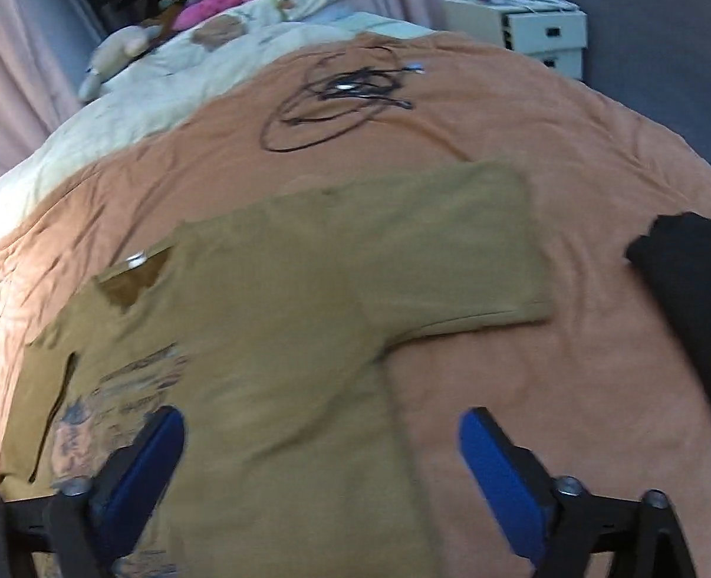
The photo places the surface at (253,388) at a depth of 11 inches.
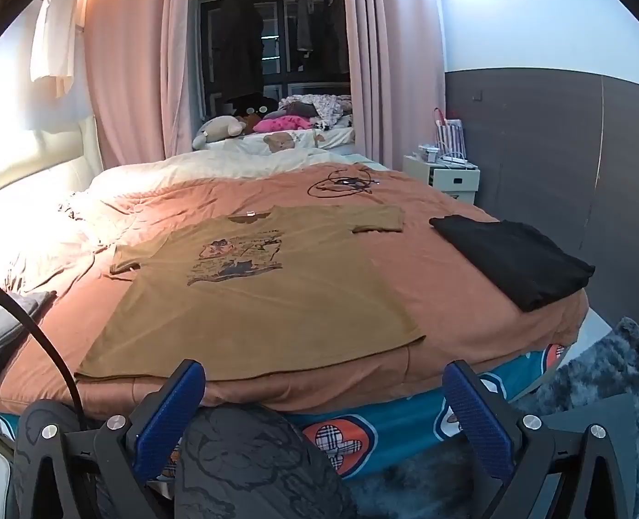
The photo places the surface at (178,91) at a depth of 54 inches.
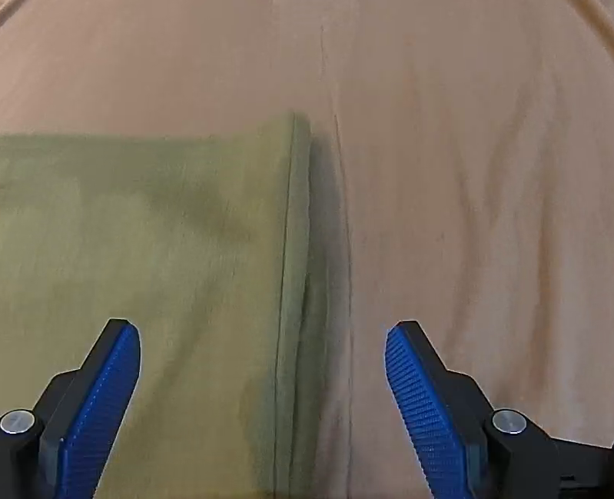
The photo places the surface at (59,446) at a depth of 3 inches.
